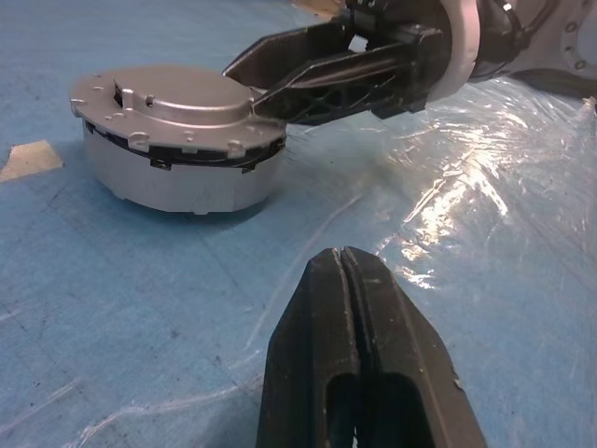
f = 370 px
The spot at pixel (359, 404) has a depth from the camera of 6.2 cm.
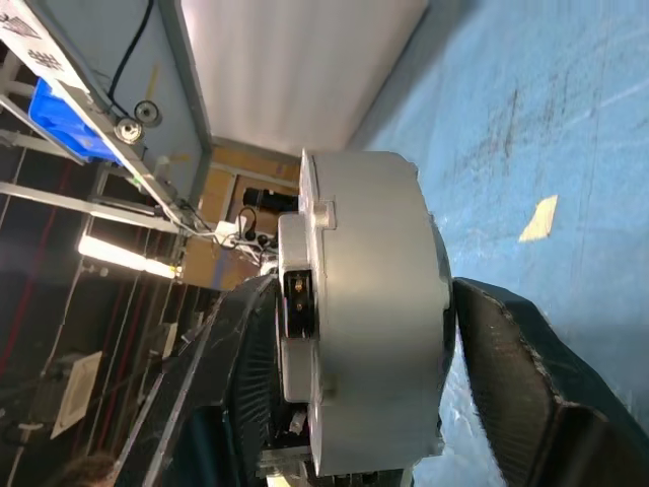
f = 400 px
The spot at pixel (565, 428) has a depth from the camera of 6.2 cm.
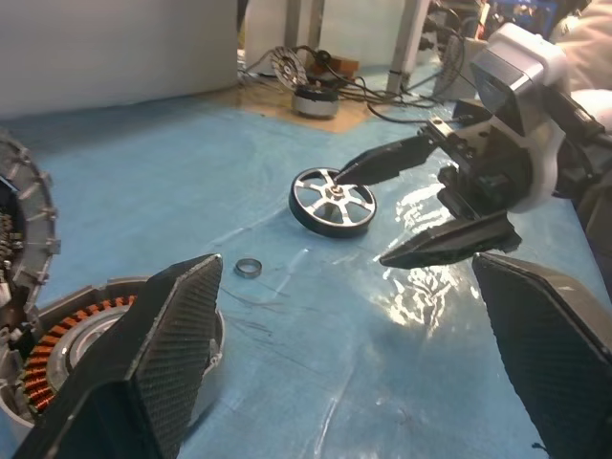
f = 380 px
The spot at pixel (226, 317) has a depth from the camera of 23.5 cm.
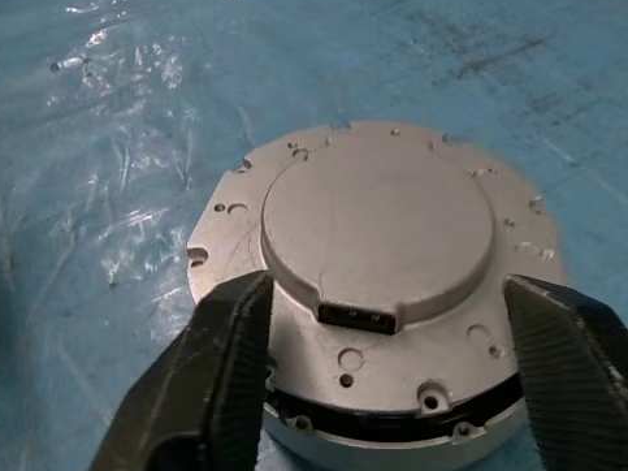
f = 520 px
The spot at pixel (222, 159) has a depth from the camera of 22.1 cm.
